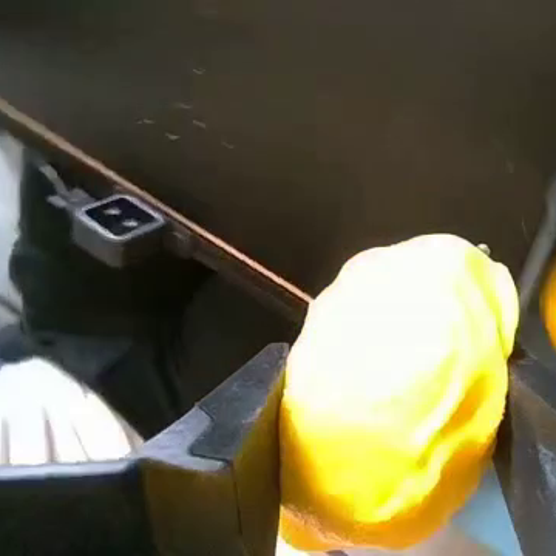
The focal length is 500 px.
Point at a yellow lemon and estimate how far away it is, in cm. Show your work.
Location: (397, 385)
Edges: (284, 377), (504, 411)
Size in the image = sqrt((504 - 284)^2 + (411 - 377)^2) = 223 px
True size: about 3.9 cm
Depth = focal length * true size / size in the image = 500 * 3.9 / 223 = 8.7 cm
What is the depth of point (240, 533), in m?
0.062
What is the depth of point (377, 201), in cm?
30.2
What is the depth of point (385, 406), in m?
0.082
